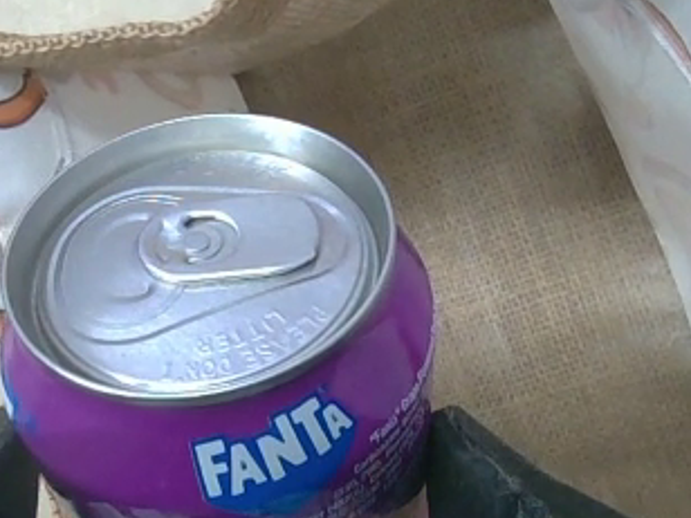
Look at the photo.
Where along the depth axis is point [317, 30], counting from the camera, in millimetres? It's 223mm away.
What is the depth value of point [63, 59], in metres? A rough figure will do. Its depth is about 0.18m.
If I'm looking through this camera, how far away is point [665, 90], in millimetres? Roughly 186mm.
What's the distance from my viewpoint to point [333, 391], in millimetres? Close to 108mm.
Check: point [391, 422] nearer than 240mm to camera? yep
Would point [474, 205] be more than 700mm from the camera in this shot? nope
